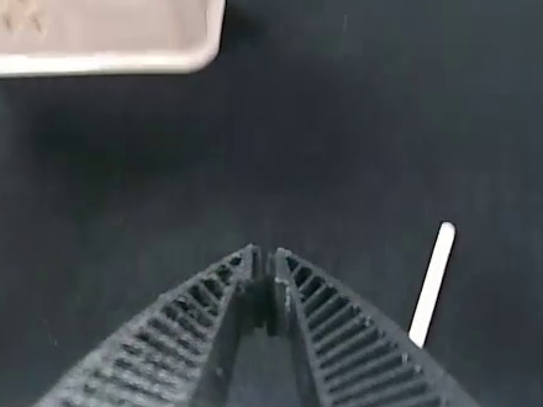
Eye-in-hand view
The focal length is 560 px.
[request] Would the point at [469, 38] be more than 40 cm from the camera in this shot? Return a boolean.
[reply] False
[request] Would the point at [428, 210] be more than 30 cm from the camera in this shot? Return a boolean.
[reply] False
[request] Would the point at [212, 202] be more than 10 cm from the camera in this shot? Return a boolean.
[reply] True
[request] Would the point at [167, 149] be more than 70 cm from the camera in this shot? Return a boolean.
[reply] False
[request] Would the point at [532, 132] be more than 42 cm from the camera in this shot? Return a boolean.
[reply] False
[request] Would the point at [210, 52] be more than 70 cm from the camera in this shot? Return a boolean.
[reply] False
